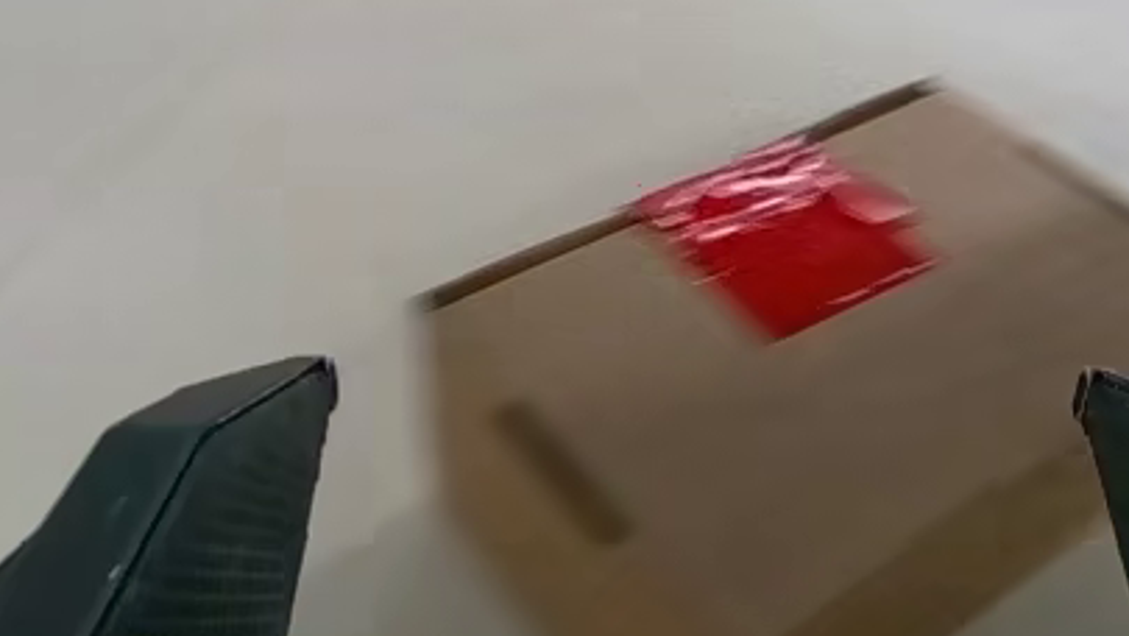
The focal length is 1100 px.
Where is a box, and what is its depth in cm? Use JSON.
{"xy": [737, 517], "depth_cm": 15.7}
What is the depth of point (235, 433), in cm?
7.7
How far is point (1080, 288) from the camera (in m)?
0.192
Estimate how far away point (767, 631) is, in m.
0.146
